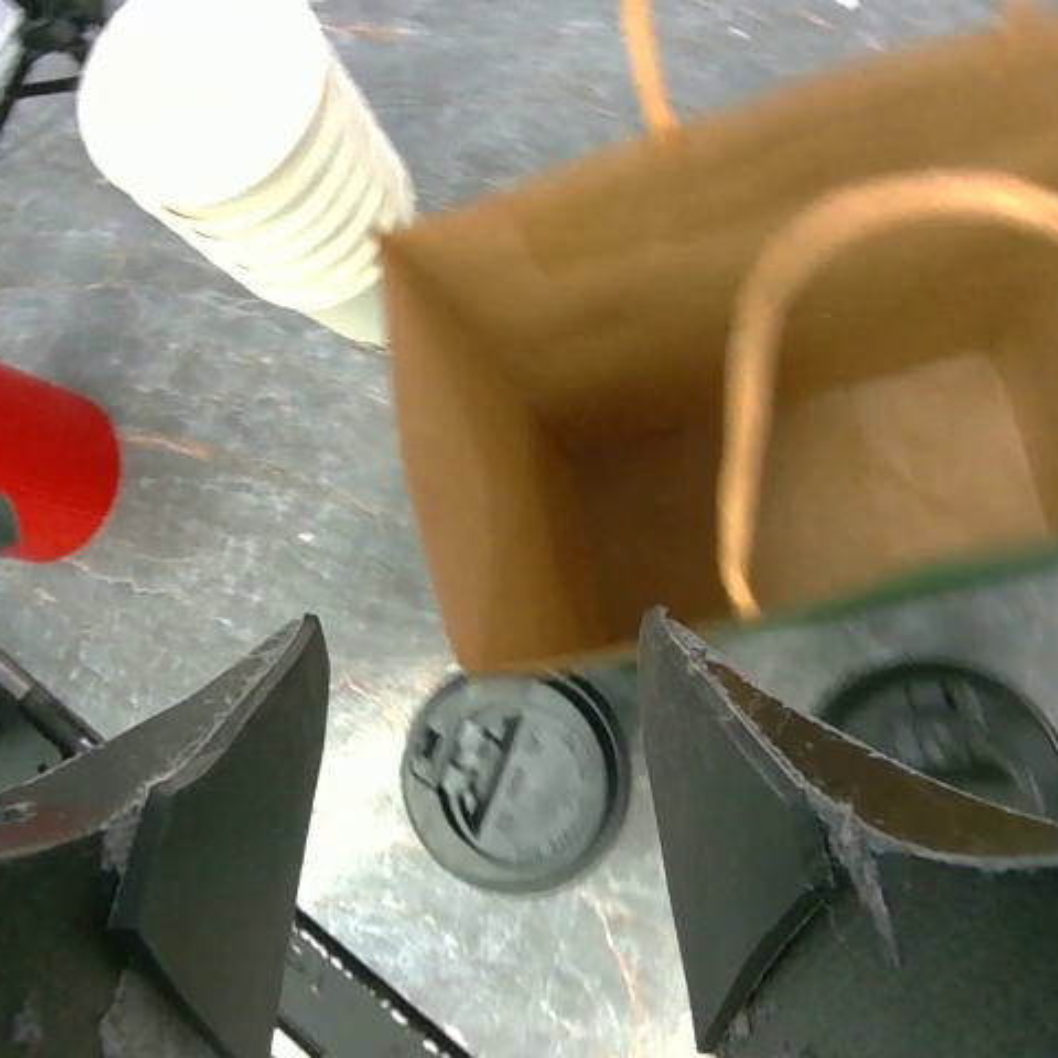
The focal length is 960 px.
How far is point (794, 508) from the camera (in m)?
0.460
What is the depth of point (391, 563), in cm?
51.0
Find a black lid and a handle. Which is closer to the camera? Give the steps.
Black lid: pixel (519, 770), depth ~ 36.0 cm
Handle: pixel (882, 203), depth ~ 28.1 cm
Compare the depths: 28.1 < 36.0
Answer: handle
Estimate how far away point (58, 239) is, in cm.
59.5
